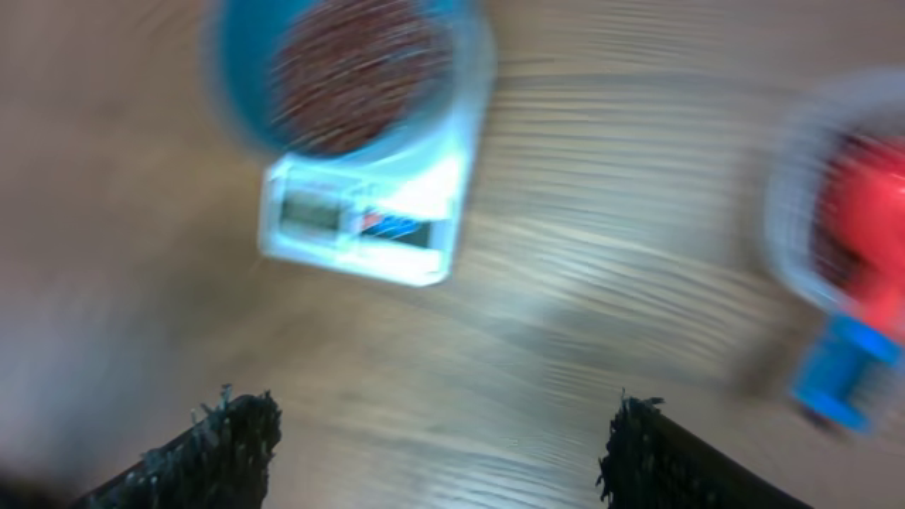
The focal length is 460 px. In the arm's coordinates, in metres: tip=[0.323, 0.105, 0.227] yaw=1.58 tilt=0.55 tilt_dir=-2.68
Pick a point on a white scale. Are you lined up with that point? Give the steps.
White scale: pixel (359, 218)
Spot straight below the gripper: (536, 321)
Gap right in the image ≈ -0.129 m
Gap up in the image ≈ 0.074 m
Image right, in the arm's axes = (cos(yaw), sin(yaw)) = (cos(1.58), sin(1.58)) = (-0.009, 1.000)
Image up, in the arm's axes = (-sin(yaw), cos(yaw)) = (-1.000, -0.009)
Move = gap right * image right + gap up * image up = -0.129 * (-0.009, 1.000) + 0.074 * (-1.000, -0.009) = (-0.073, -0.130) m
New position = tip + move = (0.323, 0.105) + (-0.073, -0.130) = (0.250, -0.025) m
Length of the move = sqrt((-0.073)^2 + (-0.130)^2) = 0.149 m
Lined up (within 0.02 m)? 0.149 >= 0.02, so no
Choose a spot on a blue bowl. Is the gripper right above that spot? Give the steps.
Blue bowl: pixel (256, 21)
Spot straight below the gripper: (536, 321)
Gap right in the image ≈ -0.181 m
Gap up in the image ≈ 0.204 m
Image right, in the arm's axes = (cos(yaw), sin(yaw)) = (cos(1.58), sin(1.58)) = (-0.009, 1.000)
Image up, in the arm's axes = (-sin(yaw), cos(yaw)) = (-1.000, -0.009)
Move = gap right * image right + gap up * image up = -0.181 * (-0.009, 1.000) + 0.204 * (-1.000, -0.009) = (-0.202, -0.183) m
New position = tip + move = (0.323, 0.105) + (-0.202, -0.183) = (0.121, -0.078) m
Length of the move = sqrt((-0.202)^2 + (-0.183)^2) = 0.273 m
Lined up (within 0.02 m)? 0.273 >= 0.02, so no
